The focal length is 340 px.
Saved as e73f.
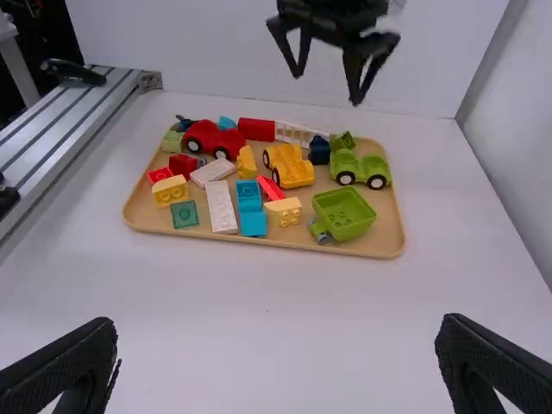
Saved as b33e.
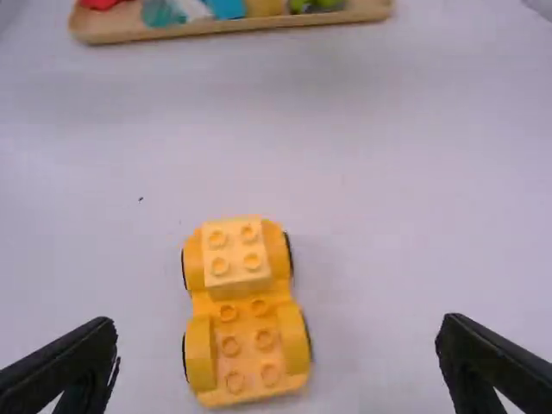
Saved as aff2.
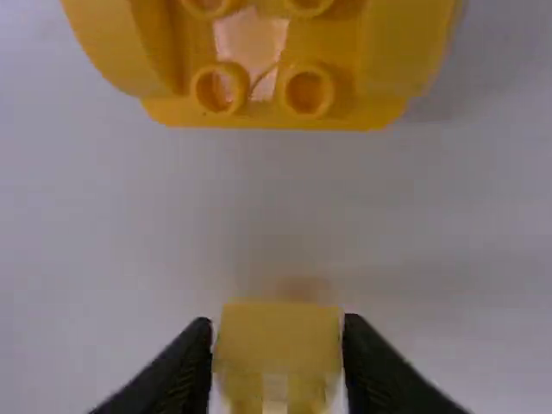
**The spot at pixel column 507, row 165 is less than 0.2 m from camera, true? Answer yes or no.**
yes

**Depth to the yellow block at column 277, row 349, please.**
about 0.085 m

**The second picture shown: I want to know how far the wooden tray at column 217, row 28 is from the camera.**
about 0.374 m

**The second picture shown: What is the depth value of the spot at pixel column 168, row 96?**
about 0.316 m

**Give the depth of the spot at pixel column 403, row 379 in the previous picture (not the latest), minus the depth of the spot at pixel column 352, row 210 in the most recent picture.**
0.079 m

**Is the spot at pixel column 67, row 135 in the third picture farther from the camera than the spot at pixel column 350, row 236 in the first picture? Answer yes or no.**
no

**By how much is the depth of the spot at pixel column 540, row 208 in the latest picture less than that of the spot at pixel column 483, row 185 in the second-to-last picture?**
0.165 m

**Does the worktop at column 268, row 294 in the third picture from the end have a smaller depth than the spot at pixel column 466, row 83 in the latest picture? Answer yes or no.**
no

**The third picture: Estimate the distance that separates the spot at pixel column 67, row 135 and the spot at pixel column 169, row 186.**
about 0.031 m

